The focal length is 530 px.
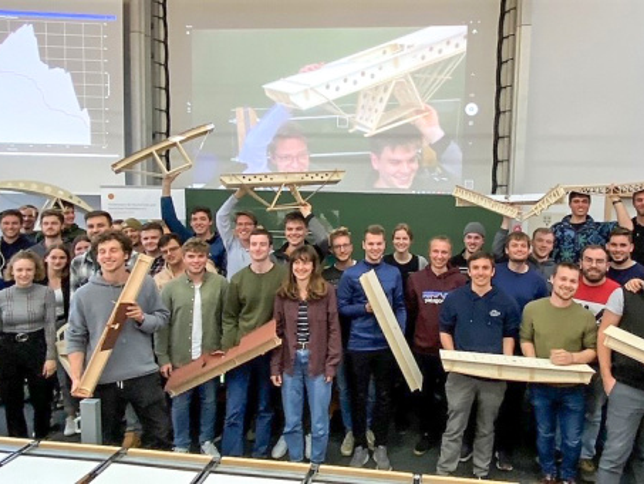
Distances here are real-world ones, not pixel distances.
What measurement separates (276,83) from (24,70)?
2617 millimetres

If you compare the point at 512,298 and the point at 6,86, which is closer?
the point at 512,298

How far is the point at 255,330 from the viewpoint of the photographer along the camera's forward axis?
132 inches

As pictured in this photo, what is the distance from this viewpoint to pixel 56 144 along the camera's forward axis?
20.8 ft

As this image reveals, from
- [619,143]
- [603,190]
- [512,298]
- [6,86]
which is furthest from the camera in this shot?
[6,86]

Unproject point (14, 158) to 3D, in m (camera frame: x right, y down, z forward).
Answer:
(-3.23, -0.90, 6.41)

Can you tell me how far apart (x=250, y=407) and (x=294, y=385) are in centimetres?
85

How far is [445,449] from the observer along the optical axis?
10.1 feet

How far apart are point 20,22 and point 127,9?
1.04 m

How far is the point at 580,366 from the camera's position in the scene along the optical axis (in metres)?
2.61

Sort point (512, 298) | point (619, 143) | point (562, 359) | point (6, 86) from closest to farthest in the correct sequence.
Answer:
1. point (562, 359)
2. point (512, 298)
3. point (619, 143)
4. point (6, 86)

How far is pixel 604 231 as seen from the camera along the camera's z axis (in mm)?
3688

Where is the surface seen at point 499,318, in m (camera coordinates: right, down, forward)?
(1.05, 0.45, 2.99)

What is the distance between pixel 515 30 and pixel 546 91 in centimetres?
73

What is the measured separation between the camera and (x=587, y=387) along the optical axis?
3143 millimetres

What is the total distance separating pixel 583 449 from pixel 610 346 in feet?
4.10

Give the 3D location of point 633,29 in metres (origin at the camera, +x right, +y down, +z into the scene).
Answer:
(3.31, -2.28, 5.13)

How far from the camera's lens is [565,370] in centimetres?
261

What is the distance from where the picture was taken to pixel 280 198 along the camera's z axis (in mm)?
5327

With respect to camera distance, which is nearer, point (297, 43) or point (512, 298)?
point (512, 298)

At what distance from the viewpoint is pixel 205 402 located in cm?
365

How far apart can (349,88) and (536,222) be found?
250 centimetres

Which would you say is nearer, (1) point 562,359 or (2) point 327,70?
(1) point 562,359
